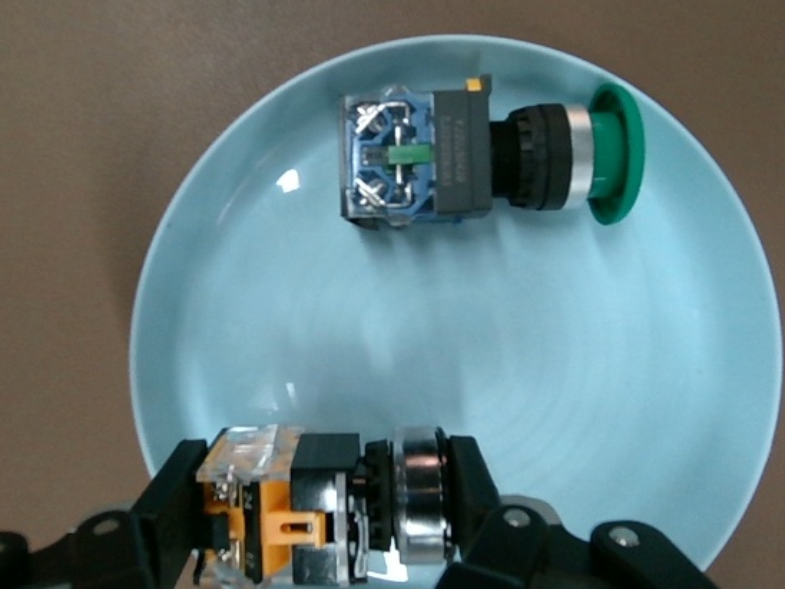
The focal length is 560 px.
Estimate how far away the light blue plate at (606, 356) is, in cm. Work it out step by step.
Actual span: about 17.6 cm
Edge pixels: (160, 226), (780, 332)
Span in pixels = sqrt((780 - 160)^2 + (332 - 226)^2) = 629 px
Depth = focal length * actual span / span in pixels = 560 * 17.6 / 629 = 15.7 cm
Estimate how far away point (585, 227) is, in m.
0.172
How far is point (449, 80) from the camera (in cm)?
16.4
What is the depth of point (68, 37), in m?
0.176
